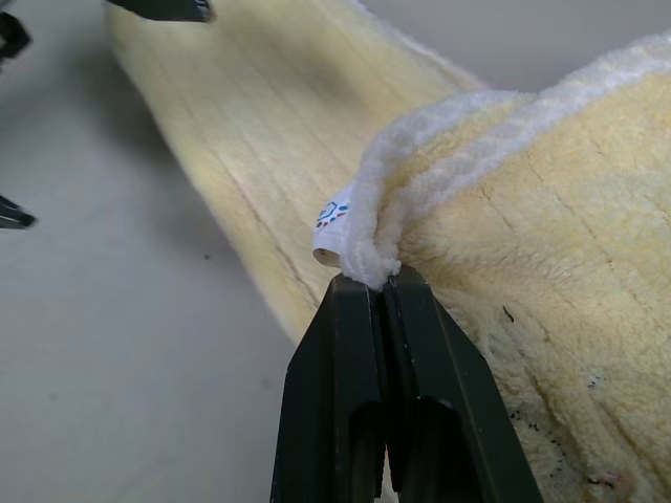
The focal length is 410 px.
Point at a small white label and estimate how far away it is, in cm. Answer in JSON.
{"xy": [333, 215], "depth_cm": 9.2}
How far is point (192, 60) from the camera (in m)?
0.179
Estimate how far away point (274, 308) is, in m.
0.120
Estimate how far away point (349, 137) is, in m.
0.142
